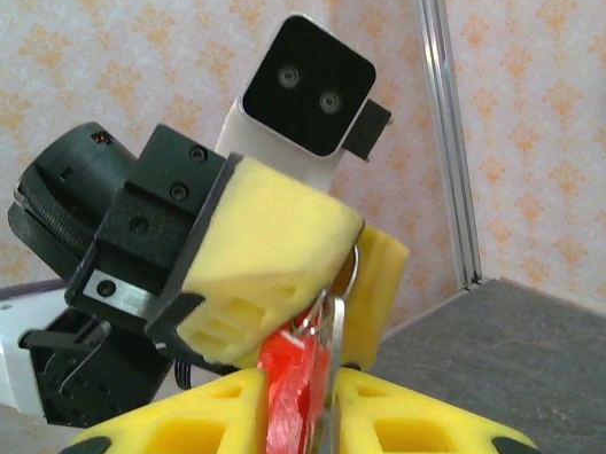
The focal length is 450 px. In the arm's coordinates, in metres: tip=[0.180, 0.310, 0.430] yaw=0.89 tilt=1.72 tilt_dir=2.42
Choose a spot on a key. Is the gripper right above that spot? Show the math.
Key: at (328, 334)
Spot straight below the gripper: (300, 389)
Error right in the image: about 0.009 m
Error up in the image: about -0.004 m
Image right, in the arm's axes = (cos(yaw), sin(yaw)) = (cos(0.89), sin(0.89)) = (0.629, 0.777)
Image up, in the arm's axes = (-sin(yaw), cos(yaw)) = (-0.777, 0.629)
Move = error right * image right + error up * image up = 0.009 * (0.629, 0.777) + (-0.004) * (-0.777, 0.629) = (0.009, 0.004) m
Target = tip + move = (0.180, 0.310) + (0.009, 0.004) = (0.189, 0.314) m
Distance to move = sqrt(0.009^2 + 0.004^2) = 0.010 m
Lined up (within 0.02 m)? 0.010 < 0.02, so yes
